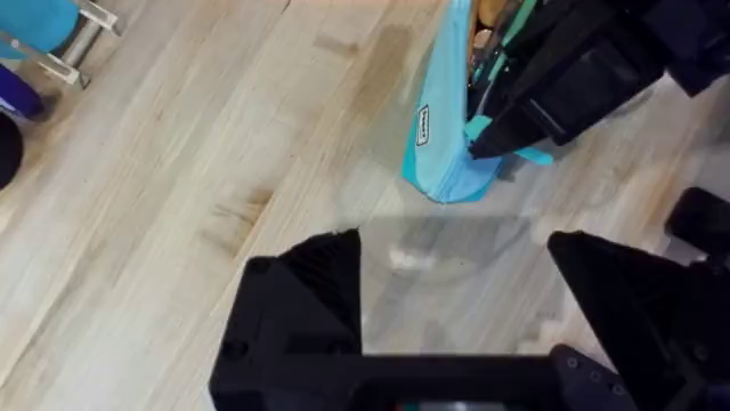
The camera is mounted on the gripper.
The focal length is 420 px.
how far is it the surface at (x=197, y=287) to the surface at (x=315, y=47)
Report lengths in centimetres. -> Roughly 26.0 cm.
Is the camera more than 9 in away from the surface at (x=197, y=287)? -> Yes.
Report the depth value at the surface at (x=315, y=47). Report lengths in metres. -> Roughly 0.411 m.
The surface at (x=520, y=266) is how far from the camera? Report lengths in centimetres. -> Roughly 36.8 cm.
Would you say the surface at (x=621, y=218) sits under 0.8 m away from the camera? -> Yes.
